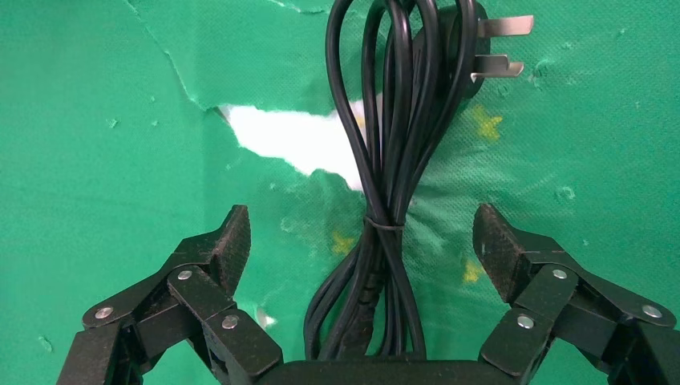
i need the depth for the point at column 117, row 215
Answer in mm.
Close to 232 mm.
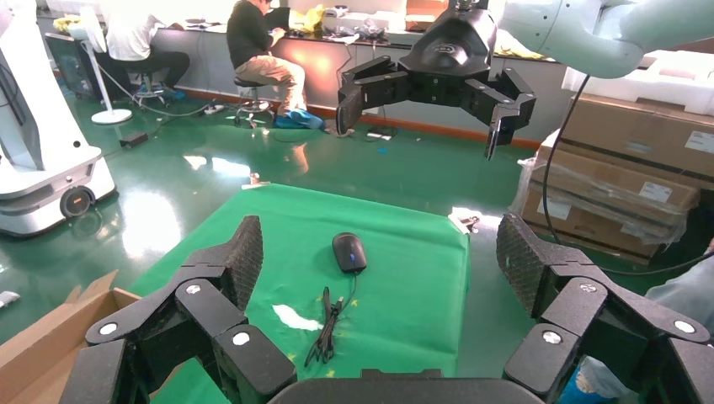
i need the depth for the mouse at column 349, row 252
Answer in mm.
Close to 716 mm.
